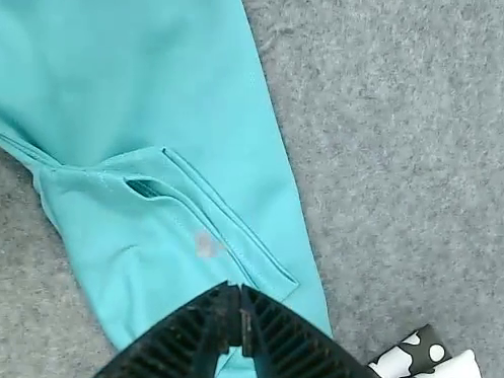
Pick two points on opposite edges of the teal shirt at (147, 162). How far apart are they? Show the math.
Real size ≈ 12.4 cm
Endpoints: (39, 191), (278, 129)
Size in pixels = sqrt((278 - 39)^2 + (191 - 129)^2) = 247 px
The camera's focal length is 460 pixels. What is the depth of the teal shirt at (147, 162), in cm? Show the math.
Depth = focal length * real size / size in pixels = 460 * 12.4 / 247 = 23.1 cm
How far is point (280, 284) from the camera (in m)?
0.256
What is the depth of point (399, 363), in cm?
27.9
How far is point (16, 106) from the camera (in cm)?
21.9
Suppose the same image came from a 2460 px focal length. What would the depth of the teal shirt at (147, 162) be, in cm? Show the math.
Depth = focal length * real size / size in pixels = 2460 * 12.4 / 247 = 123.5 cm
